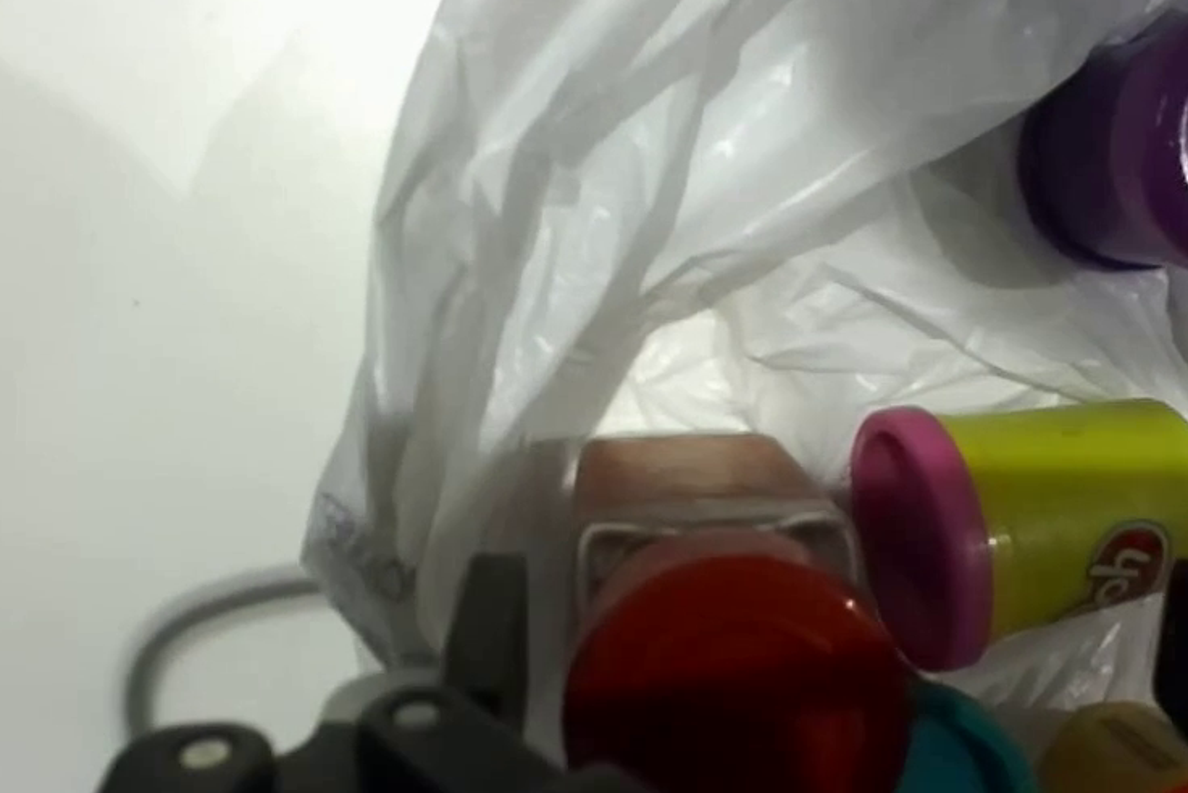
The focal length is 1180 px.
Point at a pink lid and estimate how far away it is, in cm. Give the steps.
Pixel: (917, 514)
Edge pixels: (891, 409), (956, 667)
Span in the image = √((956 − 891)² + (667 − 409)²) = 266 px
Actual span ≈ 4.8 cm
Distance = focal length × actual span / span in the image = 1180 × 4.8 / 266 = 21.3 cm
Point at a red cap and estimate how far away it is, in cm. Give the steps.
Pixel: (738, 675)
Edge pixels: (600, 618), (899, 771)
Span in the image = √((899 − 600)² + (771 − 618)²) = 336 px
Actual span ≈ 4.3 cm
Distance = focal length × actual span / span in the image = 1180 × 4.3 / 336 = 15.1 cm
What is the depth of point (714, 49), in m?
0.208
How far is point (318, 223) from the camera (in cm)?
24.0
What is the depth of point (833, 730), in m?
0.148
